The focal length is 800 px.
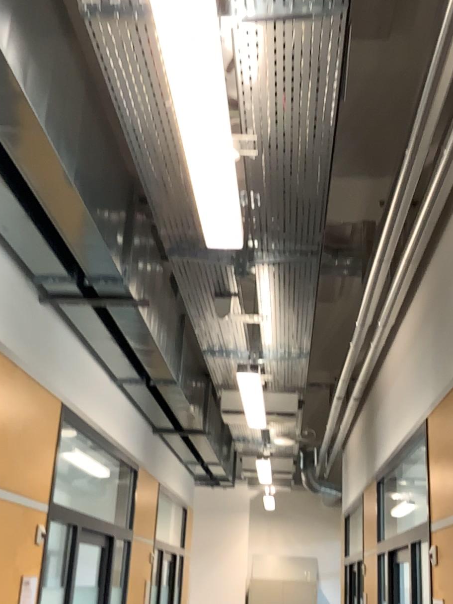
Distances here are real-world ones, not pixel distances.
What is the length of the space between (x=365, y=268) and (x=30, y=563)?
2191 mm

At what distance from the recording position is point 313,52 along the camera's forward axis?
7.51 ft

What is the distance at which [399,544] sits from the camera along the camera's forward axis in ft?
14.5

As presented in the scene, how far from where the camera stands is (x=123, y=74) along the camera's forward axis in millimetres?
2471

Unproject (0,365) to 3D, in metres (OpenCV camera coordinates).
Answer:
(-0.89, 0.25, 3.15)

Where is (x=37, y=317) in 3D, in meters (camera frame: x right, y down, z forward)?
(-0.85, 0.07, 3.60)

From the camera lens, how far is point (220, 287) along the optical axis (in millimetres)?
4006

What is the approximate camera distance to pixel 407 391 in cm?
448

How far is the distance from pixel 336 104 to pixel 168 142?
1.95 feet

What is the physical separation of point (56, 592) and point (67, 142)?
98.6 inches

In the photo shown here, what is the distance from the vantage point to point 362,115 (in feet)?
11.8

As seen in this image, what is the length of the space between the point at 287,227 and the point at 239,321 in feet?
4.21

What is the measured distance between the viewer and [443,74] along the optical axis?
2.50 meters

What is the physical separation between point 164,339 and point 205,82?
2708mm

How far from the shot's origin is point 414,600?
393cm

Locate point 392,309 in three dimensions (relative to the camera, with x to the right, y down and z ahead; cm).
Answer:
(94, 4, 450)

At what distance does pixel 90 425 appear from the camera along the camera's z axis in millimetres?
4559
